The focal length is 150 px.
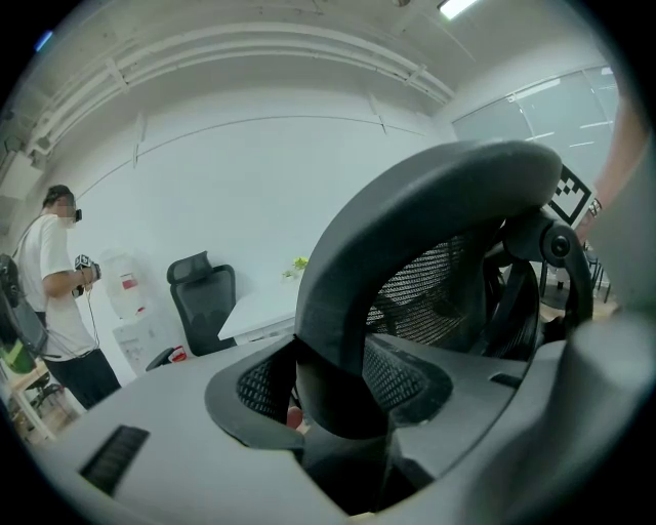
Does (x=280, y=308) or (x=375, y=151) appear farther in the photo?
(x=375, y=151)

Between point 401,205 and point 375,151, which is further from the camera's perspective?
point 375,151

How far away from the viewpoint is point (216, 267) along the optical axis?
3.120 ft

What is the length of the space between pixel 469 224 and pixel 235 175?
4.614 ft

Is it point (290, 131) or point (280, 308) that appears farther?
point (290, 131)

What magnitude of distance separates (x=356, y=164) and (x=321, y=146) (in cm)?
37.8

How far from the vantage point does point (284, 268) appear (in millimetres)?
1185

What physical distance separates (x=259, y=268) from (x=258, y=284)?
0.12m

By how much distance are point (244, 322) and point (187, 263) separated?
668mm

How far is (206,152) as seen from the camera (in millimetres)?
919

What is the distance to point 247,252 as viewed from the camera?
42.87 inches

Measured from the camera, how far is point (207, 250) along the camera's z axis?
98.3 centimetres

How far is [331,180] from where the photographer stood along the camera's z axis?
1303 mm

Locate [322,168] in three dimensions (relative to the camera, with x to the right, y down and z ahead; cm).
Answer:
(-6.8, -81.1, 126.8)

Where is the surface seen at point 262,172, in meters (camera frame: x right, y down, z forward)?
(-0.534, -0.698, 1.097)

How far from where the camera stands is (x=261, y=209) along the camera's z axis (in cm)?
111.2

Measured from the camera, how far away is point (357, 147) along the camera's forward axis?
1385mm

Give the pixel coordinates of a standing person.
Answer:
[57,298]
